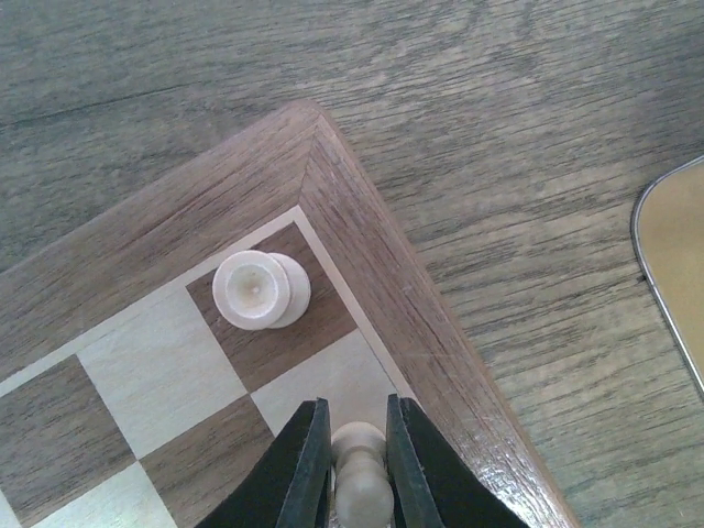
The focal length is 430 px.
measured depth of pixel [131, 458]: 10.2 centimetres
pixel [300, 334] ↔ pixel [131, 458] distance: 5.0 centimetres
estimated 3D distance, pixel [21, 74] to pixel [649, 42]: 19.6 centimetres
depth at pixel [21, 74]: 13.0 centimetres
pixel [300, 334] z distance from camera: 10.4 centimetres
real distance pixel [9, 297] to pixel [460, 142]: 12.8 centimetres
